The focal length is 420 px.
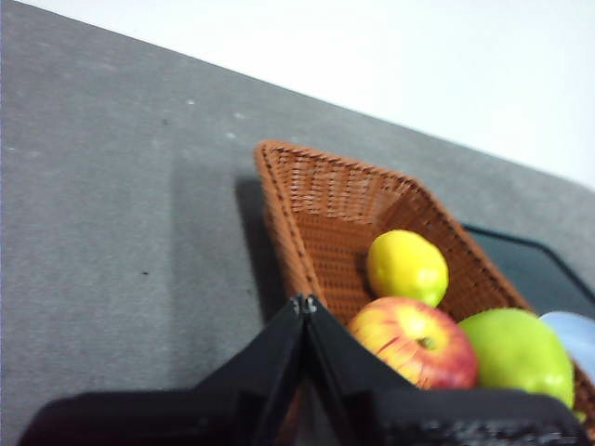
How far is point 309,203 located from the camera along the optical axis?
0.41 metres

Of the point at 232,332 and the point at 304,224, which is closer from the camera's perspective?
the point at 232,332

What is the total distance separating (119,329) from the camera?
0.790ft

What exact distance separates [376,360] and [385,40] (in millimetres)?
754

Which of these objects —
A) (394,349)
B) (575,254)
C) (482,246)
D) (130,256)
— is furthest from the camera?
(575,254)

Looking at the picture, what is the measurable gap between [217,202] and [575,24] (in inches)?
32.15

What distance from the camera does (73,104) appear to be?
41.9 cm

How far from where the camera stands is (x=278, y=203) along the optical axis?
297 millimetres

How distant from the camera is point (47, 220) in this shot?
0.28 meters

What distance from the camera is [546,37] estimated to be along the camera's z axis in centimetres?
80.9

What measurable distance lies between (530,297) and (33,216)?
0.47 m

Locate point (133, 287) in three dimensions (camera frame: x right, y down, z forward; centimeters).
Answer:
(-10.8, 4.1, 26.8)

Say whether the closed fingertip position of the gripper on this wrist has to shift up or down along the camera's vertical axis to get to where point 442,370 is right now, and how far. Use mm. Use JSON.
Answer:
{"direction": "down", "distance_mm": 45}

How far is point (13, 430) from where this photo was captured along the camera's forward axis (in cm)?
18.1

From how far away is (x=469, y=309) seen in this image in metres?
0.34

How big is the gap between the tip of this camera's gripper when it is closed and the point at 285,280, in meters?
0.16

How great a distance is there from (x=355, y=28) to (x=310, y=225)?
1.552ft

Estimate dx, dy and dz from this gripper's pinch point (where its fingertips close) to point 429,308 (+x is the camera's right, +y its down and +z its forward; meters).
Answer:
(0.071, 0.022, 0.110)

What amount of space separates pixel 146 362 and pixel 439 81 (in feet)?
2.50

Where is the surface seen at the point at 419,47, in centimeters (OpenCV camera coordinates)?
(20.8, -31.8, 76.7)

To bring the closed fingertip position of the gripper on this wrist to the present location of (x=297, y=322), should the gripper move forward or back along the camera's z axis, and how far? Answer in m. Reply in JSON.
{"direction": "back", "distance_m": 0.023}

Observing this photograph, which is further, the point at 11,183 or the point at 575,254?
the point at 575,254

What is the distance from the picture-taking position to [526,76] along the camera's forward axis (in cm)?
85.3

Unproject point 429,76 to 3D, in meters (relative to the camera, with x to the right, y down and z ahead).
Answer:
(0.236, -0.279, 0.805)

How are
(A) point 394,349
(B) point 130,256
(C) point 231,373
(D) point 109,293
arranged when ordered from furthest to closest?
(B) point 130,256 > (D) point 109,293 > (A) point 394,349 > (C) point 231,373

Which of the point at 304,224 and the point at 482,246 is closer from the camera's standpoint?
the point at 304,224

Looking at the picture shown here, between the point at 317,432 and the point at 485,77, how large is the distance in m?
0.88
